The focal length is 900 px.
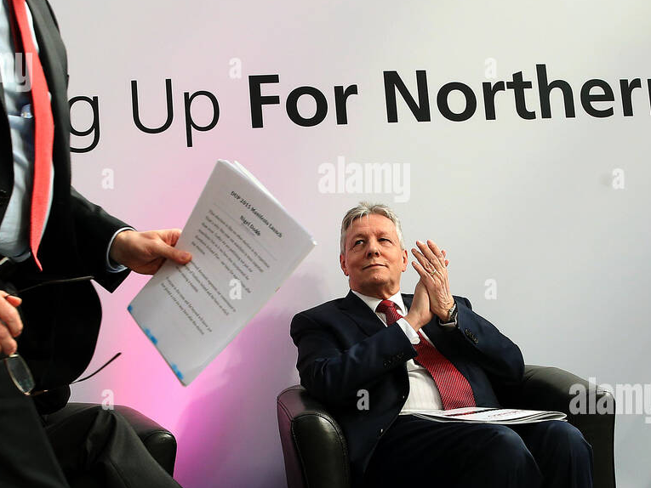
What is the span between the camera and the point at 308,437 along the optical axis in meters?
2.69

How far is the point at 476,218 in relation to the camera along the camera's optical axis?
3577mm

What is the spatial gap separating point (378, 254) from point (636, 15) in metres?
1.50

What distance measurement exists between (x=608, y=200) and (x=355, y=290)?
3.70 feet

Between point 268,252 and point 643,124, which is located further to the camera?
point 643,124

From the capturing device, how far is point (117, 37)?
11.3ft

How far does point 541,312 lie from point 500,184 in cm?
54

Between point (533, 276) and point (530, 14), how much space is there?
1.06 meters

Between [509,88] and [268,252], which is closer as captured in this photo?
[268,252]

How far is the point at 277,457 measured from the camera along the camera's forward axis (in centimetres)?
349

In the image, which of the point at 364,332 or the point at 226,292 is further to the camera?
the point at 364,332

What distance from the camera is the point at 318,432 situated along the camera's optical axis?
2690mm

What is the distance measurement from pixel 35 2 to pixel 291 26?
1882 millimetres

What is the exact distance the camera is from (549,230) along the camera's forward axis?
11.8 ft

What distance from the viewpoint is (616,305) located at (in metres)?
3.60

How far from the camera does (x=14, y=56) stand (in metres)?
1.57

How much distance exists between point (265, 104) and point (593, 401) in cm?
164

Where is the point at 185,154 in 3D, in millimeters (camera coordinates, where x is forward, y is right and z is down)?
(3467, -533, -344)

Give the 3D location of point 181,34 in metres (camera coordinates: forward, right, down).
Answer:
(3.47, -0.55, -0.81)

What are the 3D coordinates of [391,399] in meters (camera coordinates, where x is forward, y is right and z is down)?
(2.98, 0.22, 0.51)

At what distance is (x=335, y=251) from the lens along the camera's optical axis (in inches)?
140
